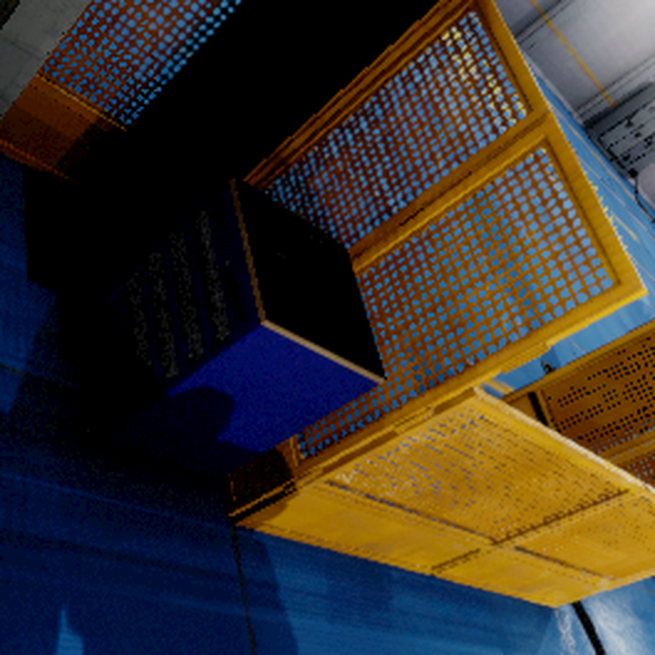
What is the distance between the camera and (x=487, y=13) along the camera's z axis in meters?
4.35

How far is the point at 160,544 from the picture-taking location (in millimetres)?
3707

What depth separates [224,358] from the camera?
3.25 meters

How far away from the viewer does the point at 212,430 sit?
369 centimetres

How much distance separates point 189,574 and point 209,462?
570 millimetres

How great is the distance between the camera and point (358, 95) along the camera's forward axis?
15.6ft

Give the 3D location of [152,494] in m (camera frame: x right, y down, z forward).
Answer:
(-0.89, 0.86, 3.86)

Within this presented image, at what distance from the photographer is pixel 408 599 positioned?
207 inches

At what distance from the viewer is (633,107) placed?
2853cm

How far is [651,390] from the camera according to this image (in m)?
7.35

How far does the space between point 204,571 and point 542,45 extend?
24994 mm

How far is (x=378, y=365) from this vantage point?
12.1 feet

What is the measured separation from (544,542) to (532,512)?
0.66 m

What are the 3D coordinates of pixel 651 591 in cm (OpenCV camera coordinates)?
(352, 303, 937)

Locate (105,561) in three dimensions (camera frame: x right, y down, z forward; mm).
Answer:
(-1006, 1068, 3371)
